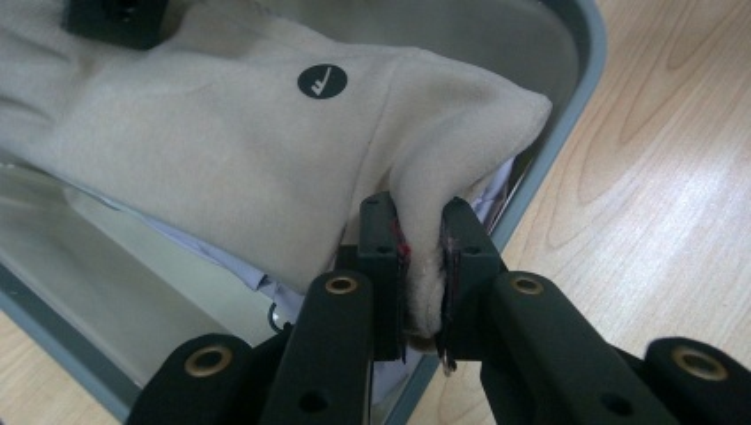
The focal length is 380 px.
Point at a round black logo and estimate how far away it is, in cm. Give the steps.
Pixel: (321, 82)
Opposite edges: (298, 81), (346, 81)
Apparent size = 346 - 298 = 48 px
Real size ≈ 1.6 cm
Depth = focal length × real size / apparent size = 380 × 1.6 / 48 = 12.7 cm
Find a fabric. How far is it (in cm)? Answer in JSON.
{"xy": [236, 130], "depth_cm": 12.1}
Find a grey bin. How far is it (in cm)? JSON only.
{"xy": [108, 316], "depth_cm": 14.9}
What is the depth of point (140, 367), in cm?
13.1
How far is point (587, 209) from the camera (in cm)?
18.7
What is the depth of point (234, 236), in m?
0.110
